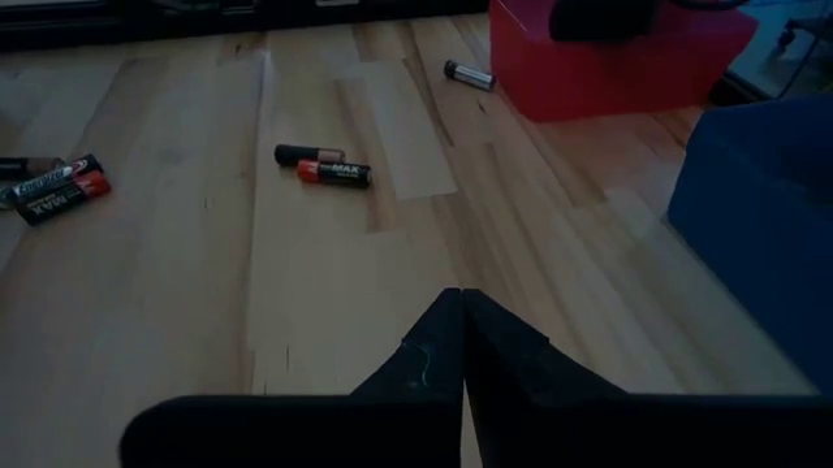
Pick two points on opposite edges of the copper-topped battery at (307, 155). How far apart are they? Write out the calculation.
True size ≈ 4.9 cm
Edges: (275, 155), (344, 155)
Size in the image = 344 - 275 = 69 px
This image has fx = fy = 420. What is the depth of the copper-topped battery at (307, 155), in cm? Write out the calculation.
Depth = focal length · true size / size in the image = 420 · 4.9 / 69 = 29.8 cm
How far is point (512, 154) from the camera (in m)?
0.313
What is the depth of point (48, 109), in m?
0.355
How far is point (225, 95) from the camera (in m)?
0.371
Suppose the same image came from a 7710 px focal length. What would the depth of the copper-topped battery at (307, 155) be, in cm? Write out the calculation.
Depth = focal length · true size / size in the image = 7710 · 4.9 / 69 = 547.5 cm
